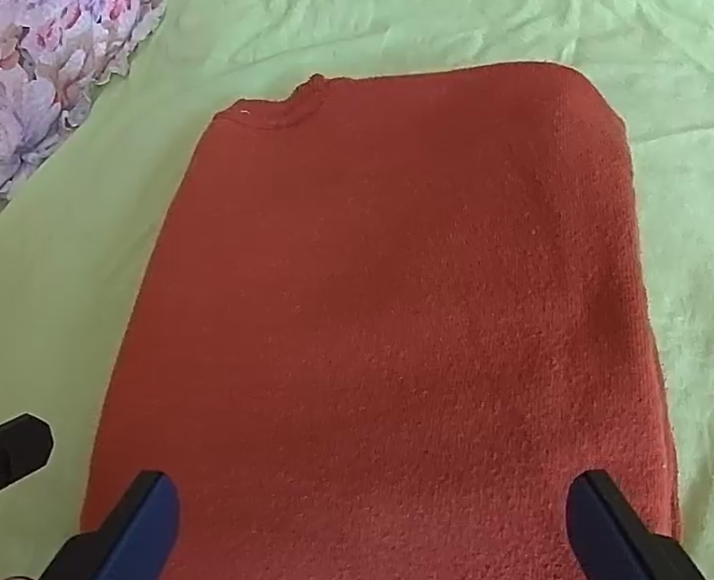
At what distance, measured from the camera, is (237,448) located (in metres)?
0.201

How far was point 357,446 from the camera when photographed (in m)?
0.185

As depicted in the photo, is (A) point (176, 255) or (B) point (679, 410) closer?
(B) point (679, 410)

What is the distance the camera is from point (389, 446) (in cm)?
18.1

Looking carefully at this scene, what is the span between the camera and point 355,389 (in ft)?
0.644

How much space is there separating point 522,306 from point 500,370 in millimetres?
24

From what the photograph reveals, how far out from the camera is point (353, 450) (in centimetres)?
18.5

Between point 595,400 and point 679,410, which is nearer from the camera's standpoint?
point 595,400

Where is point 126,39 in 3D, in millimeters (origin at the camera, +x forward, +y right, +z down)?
(554, -250, -274)

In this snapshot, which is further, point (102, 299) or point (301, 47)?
point (301, 47)

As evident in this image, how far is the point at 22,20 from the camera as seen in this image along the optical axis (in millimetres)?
505

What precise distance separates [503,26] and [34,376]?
0.386 meters

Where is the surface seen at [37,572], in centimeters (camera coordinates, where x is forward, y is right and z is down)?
(24.8, -17.2, 14.6)

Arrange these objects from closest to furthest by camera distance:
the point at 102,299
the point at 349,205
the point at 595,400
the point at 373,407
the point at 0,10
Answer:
the point at 595,400 → the point at 373,407 → the point at 349,205 → the point at 102,299 → the point at 0,10

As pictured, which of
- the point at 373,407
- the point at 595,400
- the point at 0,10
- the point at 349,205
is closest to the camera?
the point at 595,400

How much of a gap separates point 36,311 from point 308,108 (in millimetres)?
244

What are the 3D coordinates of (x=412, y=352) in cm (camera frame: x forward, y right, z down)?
(19.6, 1.9, 2.1)

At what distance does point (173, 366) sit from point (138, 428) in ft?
0.098

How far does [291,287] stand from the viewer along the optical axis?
23.4 centimetres

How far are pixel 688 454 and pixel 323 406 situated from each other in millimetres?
136

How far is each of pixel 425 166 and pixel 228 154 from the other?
0.403 feet

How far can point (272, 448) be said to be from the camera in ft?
0.643

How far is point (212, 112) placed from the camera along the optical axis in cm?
42.6
